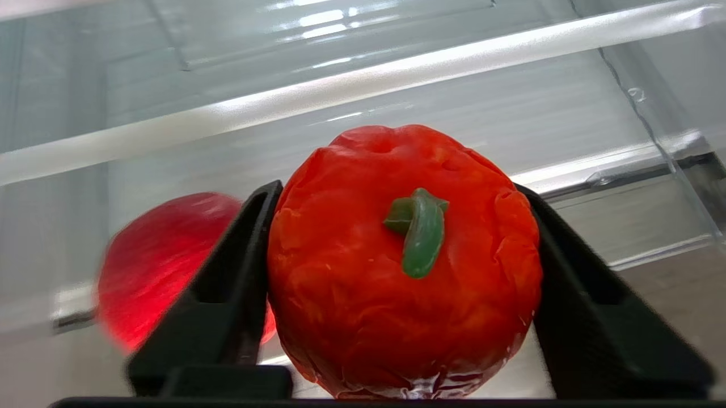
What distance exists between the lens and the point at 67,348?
265mm

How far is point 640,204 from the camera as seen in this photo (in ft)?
0.92

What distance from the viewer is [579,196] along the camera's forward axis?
288 millimetres

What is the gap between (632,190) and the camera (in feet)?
0.92

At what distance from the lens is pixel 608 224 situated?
0.903ft

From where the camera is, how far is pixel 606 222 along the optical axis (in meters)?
0.28
